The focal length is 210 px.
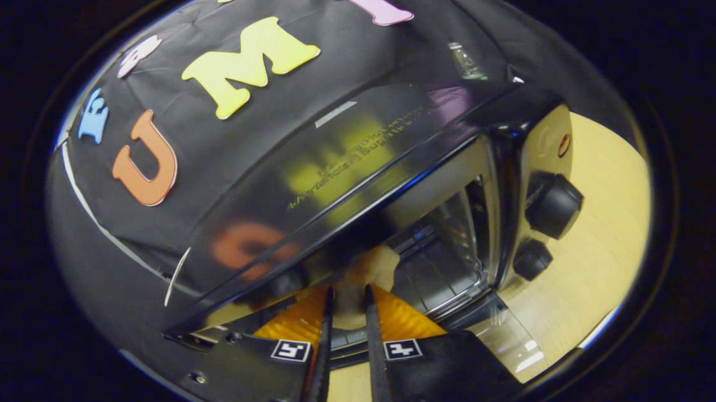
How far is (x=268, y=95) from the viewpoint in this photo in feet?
1.450

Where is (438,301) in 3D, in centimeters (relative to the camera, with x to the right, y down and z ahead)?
(9.2, 12.5, 18.6)

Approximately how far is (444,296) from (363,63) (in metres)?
0.630

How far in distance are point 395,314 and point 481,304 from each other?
0.140 m

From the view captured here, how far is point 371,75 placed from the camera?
47.2cm

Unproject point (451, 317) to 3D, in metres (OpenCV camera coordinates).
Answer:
(0.102, 0.139, 0.163)

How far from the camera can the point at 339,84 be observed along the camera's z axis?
46.9 cm

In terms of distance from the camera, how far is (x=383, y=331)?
7.2cm

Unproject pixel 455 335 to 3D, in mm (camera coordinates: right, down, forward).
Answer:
(41, 60, 56)

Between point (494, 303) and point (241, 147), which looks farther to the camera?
point (241, 147)

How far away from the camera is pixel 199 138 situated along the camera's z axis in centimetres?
41.5

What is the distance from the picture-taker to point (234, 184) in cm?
49.6

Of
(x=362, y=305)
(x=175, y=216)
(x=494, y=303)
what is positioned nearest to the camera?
(x=362, y=305)

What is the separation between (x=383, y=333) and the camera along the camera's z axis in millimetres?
70

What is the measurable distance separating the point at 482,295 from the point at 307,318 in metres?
0.180

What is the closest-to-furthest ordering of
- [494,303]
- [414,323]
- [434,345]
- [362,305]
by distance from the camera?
[434,345]
[414,323]
[362,305]
[494,303]

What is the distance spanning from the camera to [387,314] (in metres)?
0.087

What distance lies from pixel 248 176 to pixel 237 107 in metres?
0.232

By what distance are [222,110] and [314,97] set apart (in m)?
0.268

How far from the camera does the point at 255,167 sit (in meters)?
0.493

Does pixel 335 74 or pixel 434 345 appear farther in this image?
pixel 335 74

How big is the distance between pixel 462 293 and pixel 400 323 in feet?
0.475

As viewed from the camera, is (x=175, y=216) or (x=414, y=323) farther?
(x=175, y=216)
